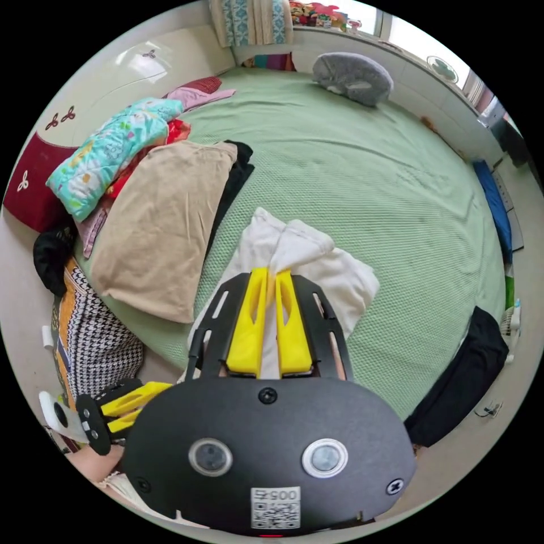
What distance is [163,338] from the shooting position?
0.902 ft

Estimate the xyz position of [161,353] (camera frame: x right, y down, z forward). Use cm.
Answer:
(-24.6, 16.9, 27.4)

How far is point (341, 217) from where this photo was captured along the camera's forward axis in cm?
28.5

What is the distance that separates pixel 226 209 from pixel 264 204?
7.5 cm

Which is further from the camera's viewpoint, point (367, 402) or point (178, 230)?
point (178, 230)

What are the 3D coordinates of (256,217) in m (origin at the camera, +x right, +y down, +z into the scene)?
(-0.032, -0.111, 0.282)

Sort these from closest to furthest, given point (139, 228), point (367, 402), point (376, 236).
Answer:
point (367, 402)
point (139, 228)
point (376, 236)

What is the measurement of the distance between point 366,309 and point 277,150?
40.8 cm

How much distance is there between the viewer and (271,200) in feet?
0.969

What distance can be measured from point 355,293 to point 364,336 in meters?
0.084

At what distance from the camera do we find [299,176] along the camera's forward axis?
0.305 metres

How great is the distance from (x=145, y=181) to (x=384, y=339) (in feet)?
1.791

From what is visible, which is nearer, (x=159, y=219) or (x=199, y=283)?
(x=159, y=219)

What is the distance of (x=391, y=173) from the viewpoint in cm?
30.7

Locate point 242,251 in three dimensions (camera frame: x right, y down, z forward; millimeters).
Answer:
(-54, -45, 271)

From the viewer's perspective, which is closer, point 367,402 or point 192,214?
point 367,402

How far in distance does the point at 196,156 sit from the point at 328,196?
0.904ft

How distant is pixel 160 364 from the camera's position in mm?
300

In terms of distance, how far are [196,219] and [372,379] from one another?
432 millimetres

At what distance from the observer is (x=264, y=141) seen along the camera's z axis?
32.8 centimetres

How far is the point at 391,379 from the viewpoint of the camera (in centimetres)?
22.7

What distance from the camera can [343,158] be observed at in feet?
1.029

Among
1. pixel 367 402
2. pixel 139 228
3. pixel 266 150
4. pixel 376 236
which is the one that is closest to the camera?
pixel 367 402
